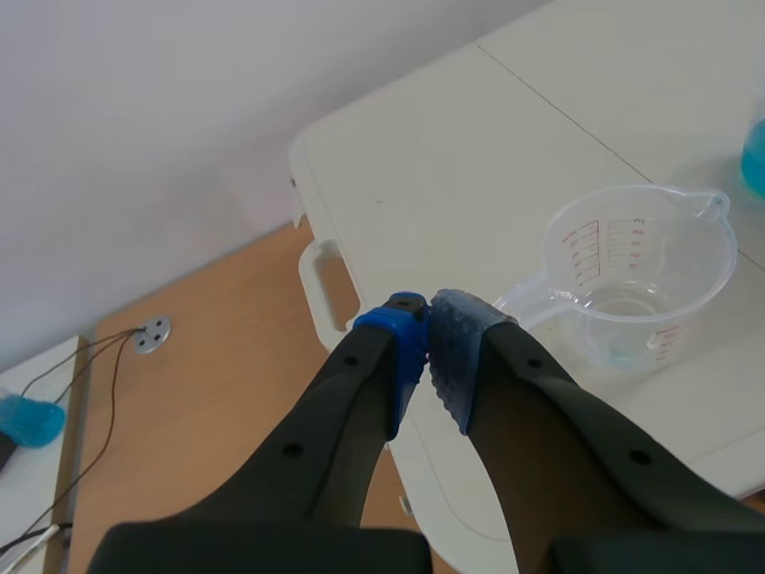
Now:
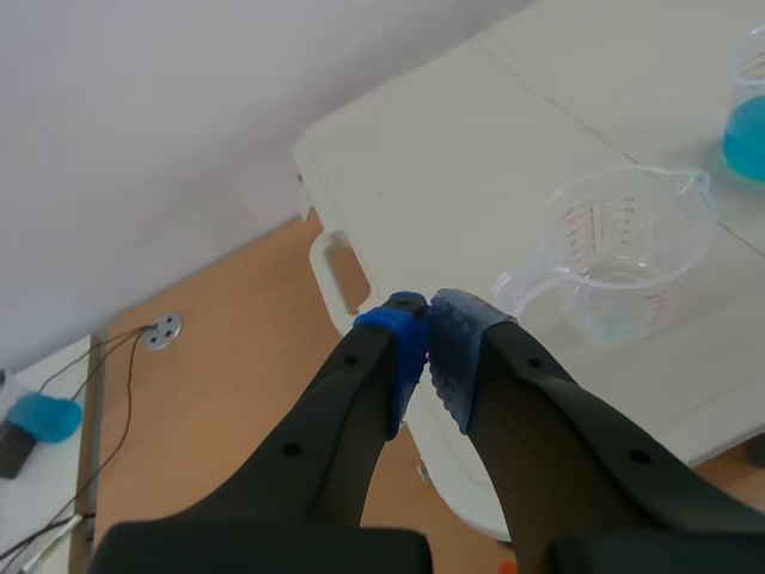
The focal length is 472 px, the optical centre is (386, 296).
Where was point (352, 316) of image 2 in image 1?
[339, 331]
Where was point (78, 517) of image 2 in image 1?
[54, 527]
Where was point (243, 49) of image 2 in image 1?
[239, 47]
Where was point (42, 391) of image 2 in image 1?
[24, 394]
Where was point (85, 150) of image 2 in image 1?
[74, 147]
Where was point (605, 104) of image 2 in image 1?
[615, 114]
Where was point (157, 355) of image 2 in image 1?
[144, 360]
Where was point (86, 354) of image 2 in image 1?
[72, 356]
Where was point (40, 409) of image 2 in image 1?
[21, 412]
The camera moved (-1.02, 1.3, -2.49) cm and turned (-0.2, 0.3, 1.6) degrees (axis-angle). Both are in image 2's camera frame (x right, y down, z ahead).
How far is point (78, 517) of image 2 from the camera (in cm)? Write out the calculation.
Match in image 1: (54, 527)
Lens distortion: small
Without the rotation = (54, 527) rotated by (0.2, -0.3, -1.6) degrees = (57, 535)
Parallax in x = 57 - 78 = -21 px
Pixels from centre = 57 - 386 = -329 px
Depth = (focal length × move right - pixels from centre × move ahead) / parallax = (472 × (-1.02) - (-329) × (-2.49)) / (-21) = (-481.44 - 819.21) / (-21) = -1300.65 / (-21) = 61.9 cm
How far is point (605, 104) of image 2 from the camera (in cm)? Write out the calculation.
Match in image 1: (615, 114)
Lens distortion: small
Without the rotation = (615, 114) rotated by (0.2, -0.3, -1.6) degrees = (607, 106)
Parallax in x = 607 - 605 = 2 px, too small to triangulate
Depth ≈ 45.4 cm
